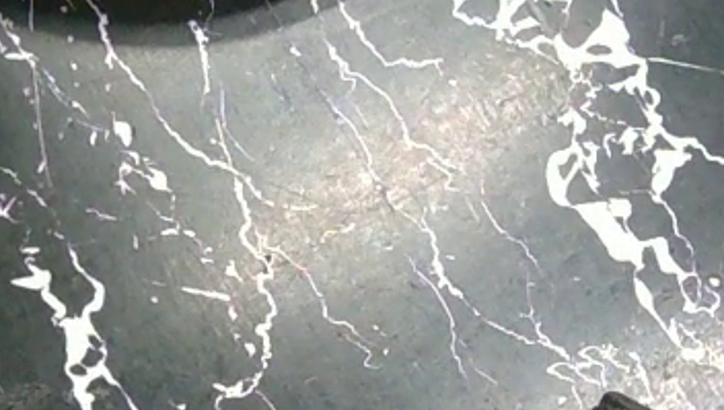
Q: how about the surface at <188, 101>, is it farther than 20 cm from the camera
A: yes
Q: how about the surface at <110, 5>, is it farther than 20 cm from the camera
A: yes
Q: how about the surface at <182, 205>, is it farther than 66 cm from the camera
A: no
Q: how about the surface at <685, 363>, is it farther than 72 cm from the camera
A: no
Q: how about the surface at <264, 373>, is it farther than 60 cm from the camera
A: no
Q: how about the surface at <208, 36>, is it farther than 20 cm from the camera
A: yes
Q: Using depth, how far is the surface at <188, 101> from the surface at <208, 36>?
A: My estimate is 2.6 cm.
